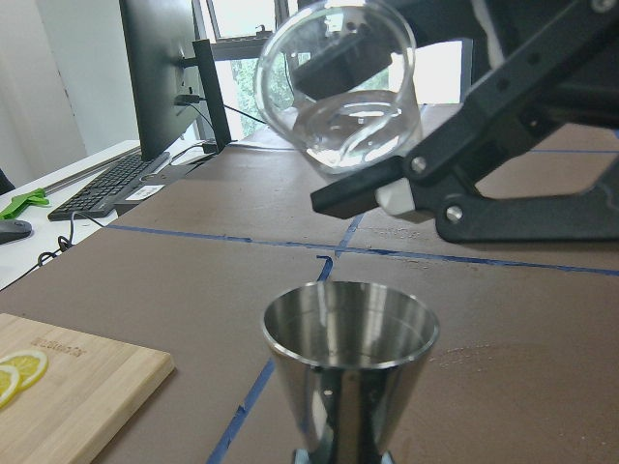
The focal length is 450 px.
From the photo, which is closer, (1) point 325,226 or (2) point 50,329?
(2) point 50,329

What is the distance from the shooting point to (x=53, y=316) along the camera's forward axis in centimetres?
51.4

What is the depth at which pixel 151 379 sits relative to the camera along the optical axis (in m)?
0.390

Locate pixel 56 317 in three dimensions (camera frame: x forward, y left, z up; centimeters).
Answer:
(51.2, 28.9, -9.5)

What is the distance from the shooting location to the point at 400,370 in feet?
0.487

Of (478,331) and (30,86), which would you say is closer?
(478,331)

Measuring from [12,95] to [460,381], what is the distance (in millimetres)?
2488

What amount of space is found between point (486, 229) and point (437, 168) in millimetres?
23

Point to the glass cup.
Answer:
(339,87)

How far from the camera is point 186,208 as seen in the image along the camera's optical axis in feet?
2.491

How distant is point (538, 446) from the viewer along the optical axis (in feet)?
1.019

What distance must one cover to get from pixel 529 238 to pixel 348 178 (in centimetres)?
5.9

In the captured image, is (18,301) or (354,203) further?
(18,301)

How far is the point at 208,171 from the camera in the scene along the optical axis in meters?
0.919

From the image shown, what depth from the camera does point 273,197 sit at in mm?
762

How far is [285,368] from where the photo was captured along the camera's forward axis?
157 mm

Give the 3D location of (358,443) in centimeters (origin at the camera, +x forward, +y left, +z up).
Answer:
(15.7, -1.7, -7.3)

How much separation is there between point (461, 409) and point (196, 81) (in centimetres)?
105.3
